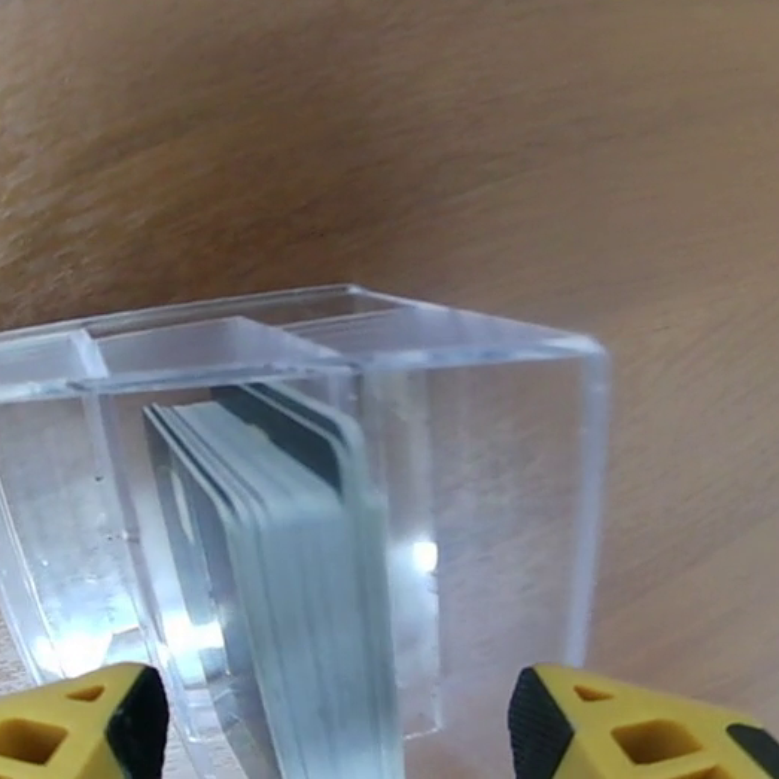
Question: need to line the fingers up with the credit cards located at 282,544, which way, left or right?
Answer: Left.

